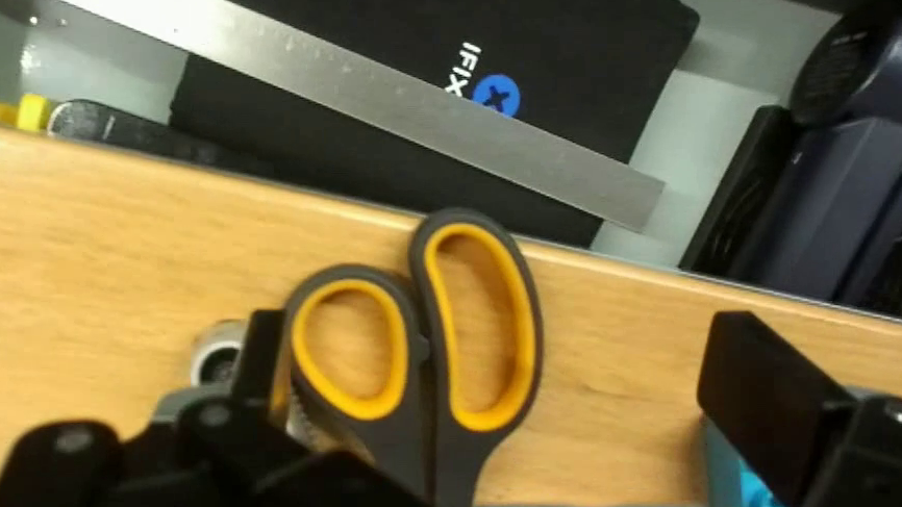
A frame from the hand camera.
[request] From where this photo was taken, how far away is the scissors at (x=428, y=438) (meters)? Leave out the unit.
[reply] 0.23
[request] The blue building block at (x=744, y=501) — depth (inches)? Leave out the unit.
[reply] 10
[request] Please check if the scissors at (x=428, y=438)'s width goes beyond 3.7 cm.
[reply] Yes
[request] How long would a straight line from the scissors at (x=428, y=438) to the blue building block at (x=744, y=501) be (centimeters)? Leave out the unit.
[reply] 11
